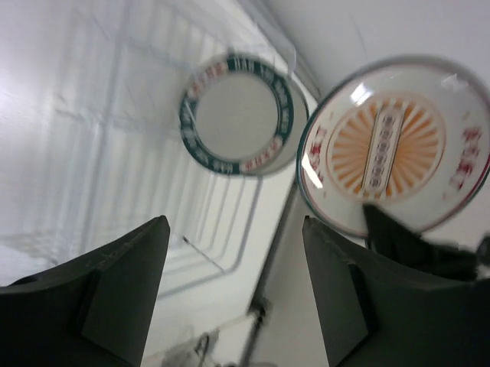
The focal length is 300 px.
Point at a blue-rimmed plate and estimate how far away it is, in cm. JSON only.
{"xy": [237, 110], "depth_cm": 46.1}
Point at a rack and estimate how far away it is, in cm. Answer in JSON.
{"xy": [116, 168], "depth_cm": 41.9}
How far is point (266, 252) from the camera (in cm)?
92.1
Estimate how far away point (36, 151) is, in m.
0.330
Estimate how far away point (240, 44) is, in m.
0.549
